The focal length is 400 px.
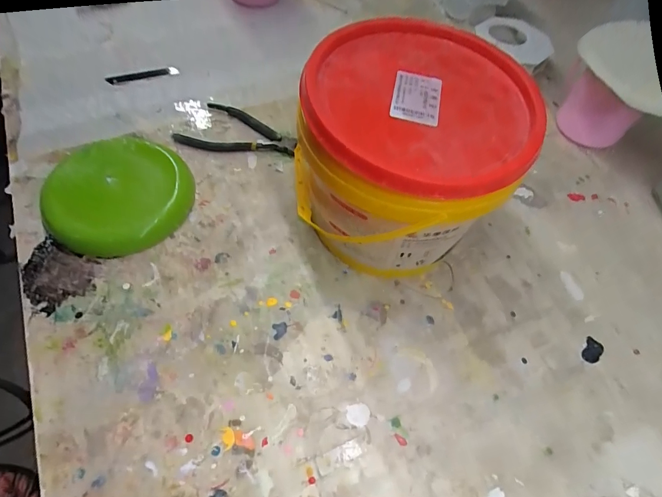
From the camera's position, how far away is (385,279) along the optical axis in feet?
1.38

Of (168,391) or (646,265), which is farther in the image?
(646,265)

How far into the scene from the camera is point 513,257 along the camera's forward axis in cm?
45.1

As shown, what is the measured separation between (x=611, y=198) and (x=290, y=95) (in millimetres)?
438

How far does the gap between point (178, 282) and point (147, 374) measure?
0.295ft

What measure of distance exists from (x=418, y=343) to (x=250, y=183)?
0.26 meters

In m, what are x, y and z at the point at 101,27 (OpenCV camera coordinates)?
(-0.315, -0.303, 0.548)

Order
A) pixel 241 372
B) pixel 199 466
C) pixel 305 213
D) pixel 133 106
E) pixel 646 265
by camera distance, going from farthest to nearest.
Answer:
1. pixel 133 106
2. pixel 646 265
3. pixel 305 213
4. pixel 241 372
5. pixel 199 466

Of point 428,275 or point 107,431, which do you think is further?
point 428,275

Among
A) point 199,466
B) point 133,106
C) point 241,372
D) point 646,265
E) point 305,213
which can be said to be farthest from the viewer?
point 133,106

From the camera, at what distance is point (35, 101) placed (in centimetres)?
49.3

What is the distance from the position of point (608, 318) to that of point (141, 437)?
1.517ft

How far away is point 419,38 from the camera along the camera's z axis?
15.10 inches

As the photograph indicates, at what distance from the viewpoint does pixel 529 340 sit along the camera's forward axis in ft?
1.30

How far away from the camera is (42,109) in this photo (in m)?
0.48

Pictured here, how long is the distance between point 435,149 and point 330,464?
268 mm

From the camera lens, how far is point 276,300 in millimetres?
396

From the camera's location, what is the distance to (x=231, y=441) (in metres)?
0.33

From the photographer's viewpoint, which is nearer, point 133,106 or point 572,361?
point 572,361

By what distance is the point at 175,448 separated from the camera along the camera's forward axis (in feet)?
1.06

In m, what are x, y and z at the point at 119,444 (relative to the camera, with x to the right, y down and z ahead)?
(-0.171, 0.159, 0.321)

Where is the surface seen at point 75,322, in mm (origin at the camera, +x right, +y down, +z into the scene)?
(-236, 68, 366)

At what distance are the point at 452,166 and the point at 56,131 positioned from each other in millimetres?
458
